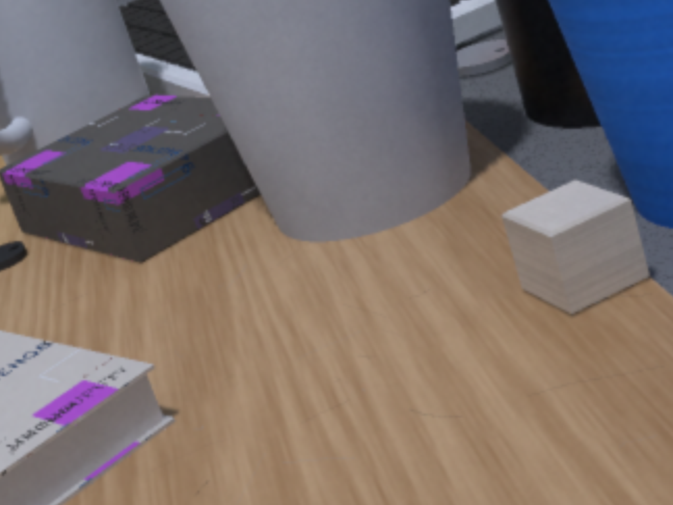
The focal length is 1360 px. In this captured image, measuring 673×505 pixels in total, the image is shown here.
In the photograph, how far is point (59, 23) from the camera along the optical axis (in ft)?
1.710

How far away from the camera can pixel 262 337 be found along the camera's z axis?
34.8 cm

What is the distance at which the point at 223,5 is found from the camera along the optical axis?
0.358 meters

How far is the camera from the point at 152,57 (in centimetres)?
62.7

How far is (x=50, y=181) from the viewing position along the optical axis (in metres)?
0.446

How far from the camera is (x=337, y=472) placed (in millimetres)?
279

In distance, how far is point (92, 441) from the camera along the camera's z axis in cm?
30.5
